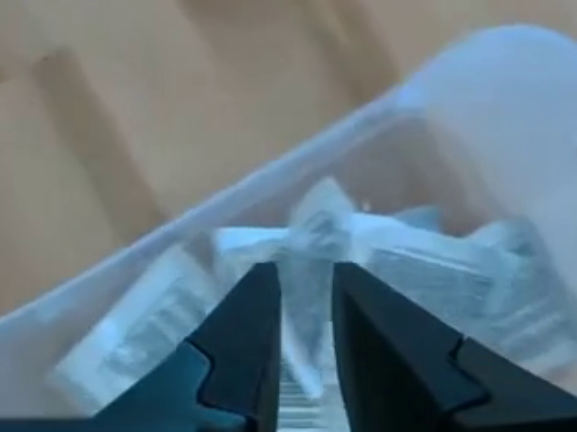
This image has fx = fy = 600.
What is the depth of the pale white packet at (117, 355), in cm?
21.0
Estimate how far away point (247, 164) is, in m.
0.223
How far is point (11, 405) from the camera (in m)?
0.226
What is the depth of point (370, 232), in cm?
19.8
